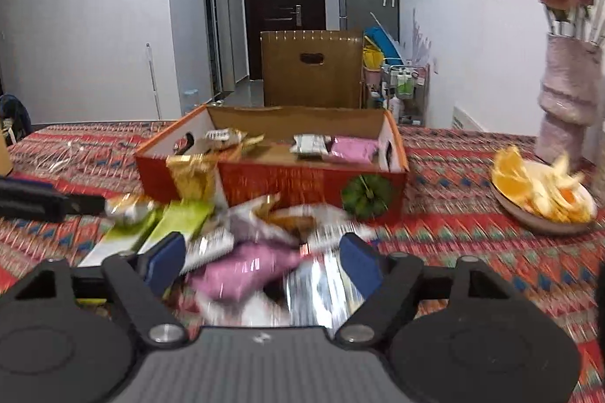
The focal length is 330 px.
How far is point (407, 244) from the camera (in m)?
0.31
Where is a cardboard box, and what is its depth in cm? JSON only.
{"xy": [307, 67], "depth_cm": 116.4}
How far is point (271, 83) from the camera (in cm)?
120.2
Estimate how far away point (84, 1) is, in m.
2.58
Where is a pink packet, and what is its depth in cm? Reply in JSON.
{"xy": [241, 273], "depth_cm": 24.5}
